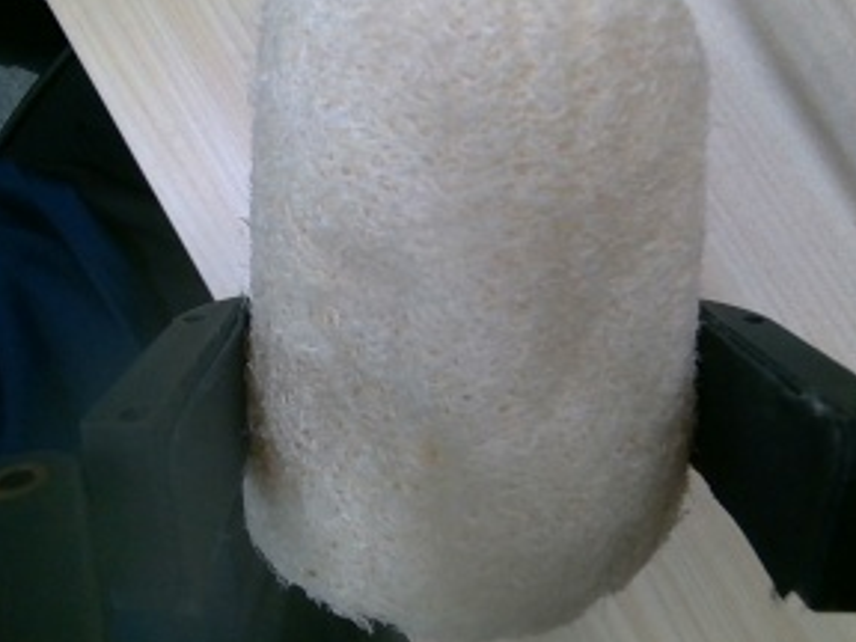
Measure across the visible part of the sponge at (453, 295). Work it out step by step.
Physical size ≈ 5.6 cm
Endpoints: (252, 291), (698, 301)
Size in pixels = √((698 − 252)² + (301 − 291)²) = 446 px
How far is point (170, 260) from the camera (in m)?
0.309
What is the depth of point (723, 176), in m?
0.159
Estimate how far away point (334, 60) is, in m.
0.068
